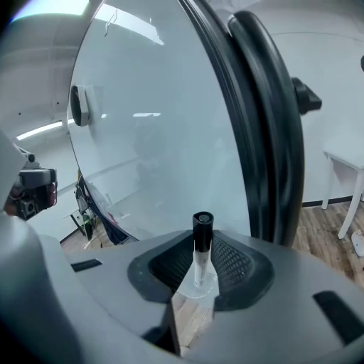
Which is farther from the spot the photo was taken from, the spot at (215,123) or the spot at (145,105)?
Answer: the spot at (145,105)
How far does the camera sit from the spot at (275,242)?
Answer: 6.7 cm
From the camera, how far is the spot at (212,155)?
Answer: 8.0 cm
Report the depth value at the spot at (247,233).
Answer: 9.0 cm
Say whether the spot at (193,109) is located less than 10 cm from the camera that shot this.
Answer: yes
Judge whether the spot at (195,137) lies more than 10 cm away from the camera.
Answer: no
